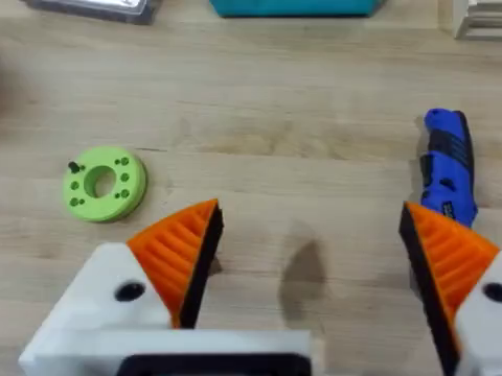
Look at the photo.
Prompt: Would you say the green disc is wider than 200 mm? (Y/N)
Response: N

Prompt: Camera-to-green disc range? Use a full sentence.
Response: The camera depth at the green disc is 447 mm.

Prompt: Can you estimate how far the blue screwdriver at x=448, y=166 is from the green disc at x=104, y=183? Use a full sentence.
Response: Going straight from the green disc to the blue screwdriver covers 386 mm.

